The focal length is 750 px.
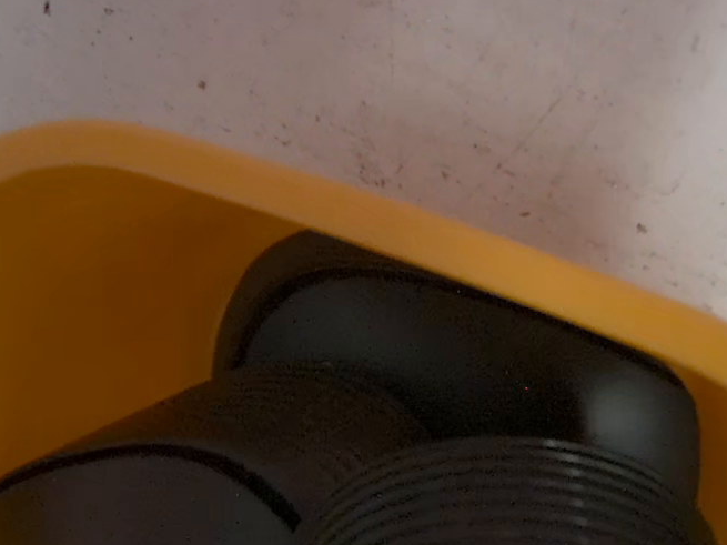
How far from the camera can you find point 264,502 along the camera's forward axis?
98 millimetres

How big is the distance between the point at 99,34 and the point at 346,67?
6.0cm

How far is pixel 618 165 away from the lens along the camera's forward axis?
0.453 feet

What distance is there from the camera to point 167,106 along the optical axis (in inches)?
7.05

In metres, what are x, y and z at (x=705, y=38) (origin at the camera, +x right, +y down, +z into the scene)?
(0.062, -0.039, 0.130)

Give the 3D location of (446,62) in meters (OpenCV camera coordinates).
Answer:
(0.018, -0.038, 0.151)

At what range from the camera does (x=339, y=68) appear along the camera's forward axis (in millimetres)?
161

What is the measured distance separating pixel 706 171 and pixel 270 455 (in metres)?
0.091

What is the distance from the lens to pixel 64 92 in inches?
7.48

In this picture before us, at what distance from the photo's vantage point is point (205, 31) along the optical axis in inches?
6.82

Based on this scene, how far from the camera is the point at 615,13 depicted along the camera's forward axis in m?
0.136

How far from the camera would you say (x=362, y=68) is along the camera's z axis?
15.9cm

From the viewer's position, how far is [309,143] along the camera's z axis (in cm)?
16.5

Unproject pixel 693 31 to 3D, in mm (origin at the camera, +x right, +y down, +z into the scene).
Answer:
(60, -40, 131)
